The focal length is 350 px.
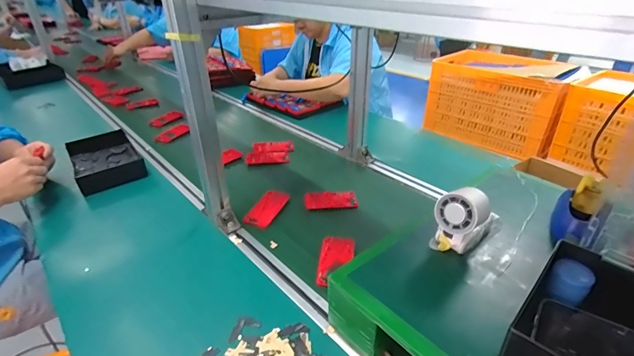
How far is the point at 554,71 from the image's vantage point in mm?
1630

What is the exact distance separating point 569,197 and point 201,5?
66.0 centimetres

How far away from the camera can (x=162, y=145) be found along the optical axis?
3.843 ft

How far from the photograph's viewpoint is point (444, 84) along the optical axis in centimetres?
183.5

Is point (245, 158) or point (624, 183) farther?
point (245, 158)

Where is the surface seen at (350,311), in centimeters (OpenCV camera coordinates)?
(4.6, 18.0, 47.3)

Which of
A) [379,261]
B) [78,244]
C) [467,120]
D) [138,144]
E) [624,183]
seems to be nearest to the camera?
[624,183]

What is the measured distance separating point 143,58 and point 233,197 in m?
1.501

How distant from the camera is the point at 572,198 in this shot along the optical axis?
0.557m

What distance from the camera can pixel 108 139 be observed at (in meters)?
1.041

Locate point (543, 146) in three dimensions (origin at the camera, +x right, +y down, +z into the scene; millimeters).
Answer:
(1067, -149, 1653)

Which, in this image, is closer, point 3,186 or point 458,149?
point 3,186

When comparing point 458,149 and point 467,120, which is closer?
point 458,149

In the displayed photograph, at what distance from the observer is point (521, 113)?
65.33 inches

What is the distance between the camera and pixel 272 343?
519 millimetres

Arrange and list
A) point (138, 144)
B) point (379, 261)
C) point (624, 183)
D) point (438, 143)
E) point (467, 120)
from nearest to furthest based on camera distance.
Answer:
point (624, 183)
point (379, 261)
point (138, 144)
point (438, 143)
point (467, 120)

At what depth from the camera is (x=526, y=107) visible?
1633 mm

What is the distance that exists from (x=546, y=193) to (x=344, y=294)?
0.439 metres

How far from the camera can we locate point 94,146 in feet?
3.311

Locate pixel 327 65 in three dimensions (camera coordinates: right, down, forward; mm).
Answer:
(41, -450, 1400)

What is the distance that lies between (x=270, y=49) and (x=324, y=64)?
1313 mm

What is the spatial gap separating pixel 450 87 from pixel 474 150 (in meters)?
0.360

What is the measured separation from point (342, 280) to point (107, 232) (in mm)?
718
